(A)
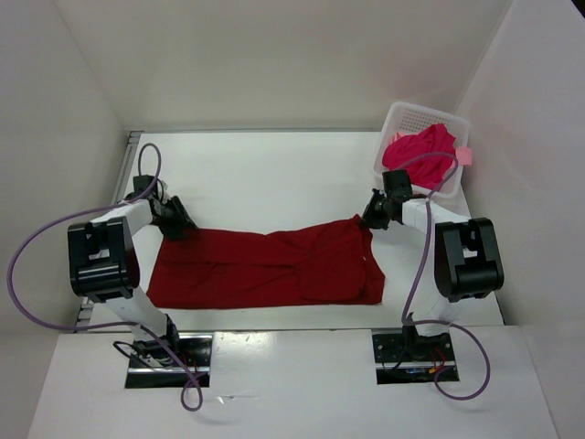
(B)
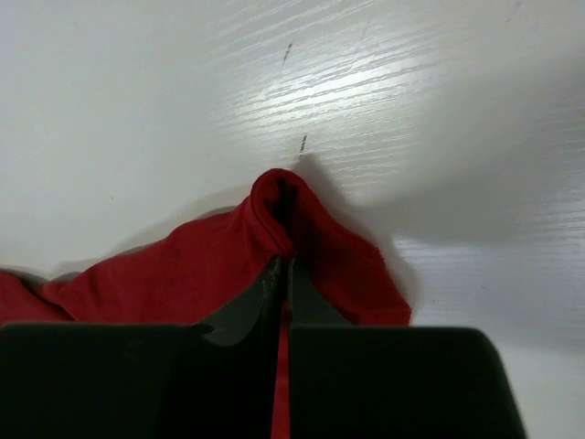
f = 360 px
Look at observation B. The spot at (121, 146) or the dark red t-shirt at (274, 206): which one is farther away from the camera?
The spot at (121, 146).
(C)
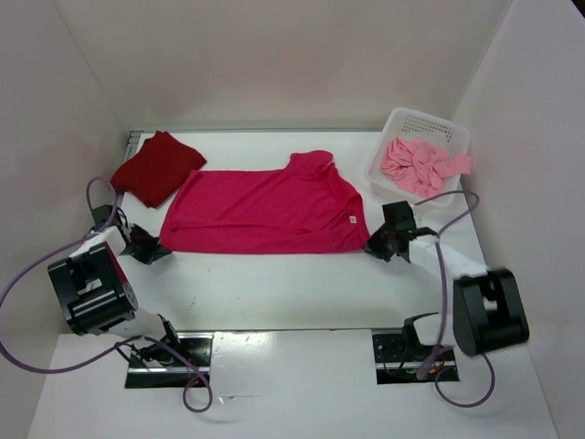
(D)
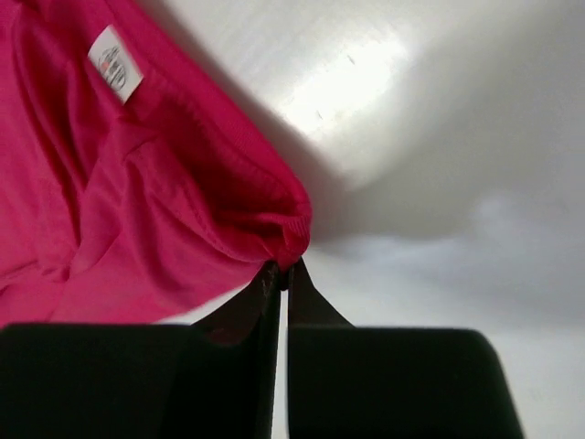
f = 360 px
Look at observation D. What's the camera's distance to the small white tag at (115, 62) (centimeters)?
15.1 cm.
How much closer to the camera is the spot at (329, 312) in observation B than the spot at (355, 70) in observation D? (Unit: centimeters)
2.8 cm.
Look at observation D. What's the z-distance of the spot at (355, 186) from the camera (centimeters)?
13.7 cm.
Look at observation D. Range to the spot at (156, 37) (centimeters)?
13.9 cm.
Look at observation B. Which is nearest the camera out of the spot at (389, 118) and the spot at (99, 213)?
The spot at (389, 118).
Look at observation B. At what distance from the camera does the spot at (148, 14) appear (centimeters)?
15.6 cm.
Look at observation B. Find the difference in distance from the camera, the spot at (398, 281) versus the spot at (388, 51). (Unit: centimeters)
3.7 cm.
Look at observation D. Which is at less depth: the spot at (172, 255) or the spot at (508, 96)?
The spot at (508, 96).
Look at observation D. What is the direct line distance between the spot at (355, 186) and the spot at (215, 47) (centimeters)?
7.4 cm.
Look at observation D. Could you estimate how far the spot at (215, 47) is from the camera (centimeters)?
13.3 cm.
